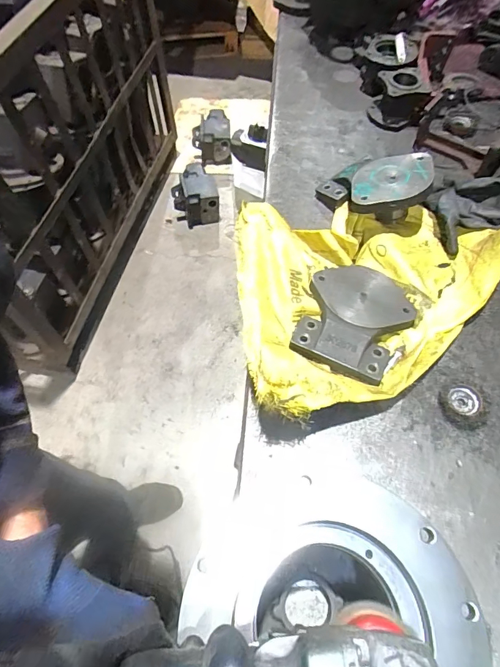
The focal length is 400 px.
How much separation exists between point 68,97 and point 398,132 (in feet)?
3.10

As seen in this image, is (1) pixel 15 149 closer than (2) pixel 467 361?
No

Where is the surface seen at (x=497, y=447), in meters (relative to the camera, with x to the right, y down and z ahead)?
(0.345, 0.159, 0.565)

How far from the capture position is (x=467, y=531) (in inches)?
20.18

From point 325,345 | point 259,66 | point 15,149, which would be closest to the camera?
point 325,345

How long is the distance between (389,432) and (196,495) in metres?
0.80

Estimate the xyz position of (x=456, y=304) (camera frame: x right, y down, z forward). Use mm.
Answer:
(338, -47, 662)

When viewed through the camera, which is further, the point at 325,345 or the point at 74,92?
the point at 74,92

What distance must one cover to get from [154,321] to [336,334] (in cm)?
103.9

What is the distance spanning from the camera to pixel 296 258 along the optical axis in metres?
0.68

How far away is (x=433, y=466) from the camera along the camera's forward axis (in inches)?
21.75

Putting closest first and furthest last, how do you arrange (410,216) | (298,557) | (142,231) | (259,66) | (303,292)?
(298,557), (303,292), (410,216), (142,231), (259,66)

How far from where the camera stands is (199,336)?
1473 mm

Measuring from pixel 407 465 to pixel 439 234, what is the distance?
0.42 meters

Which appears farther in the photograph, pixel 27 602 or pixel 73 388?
pixel 73 388

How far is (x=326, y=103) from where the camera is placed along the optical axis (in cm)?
96.3

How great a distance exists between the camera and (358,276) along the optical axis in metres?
0.69

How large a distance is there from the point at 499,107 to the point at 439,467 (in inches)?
31.50

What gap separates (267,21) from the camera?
7.719 feet

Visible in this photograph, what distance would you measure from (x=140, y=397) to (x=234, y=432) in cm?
35.0

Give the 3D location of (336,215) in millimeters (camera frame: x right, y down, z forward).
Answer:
(168, -230, 788)

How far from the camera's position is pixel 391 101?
86.9 cm

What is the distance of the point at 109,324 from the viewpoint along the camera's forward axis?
153.1cm
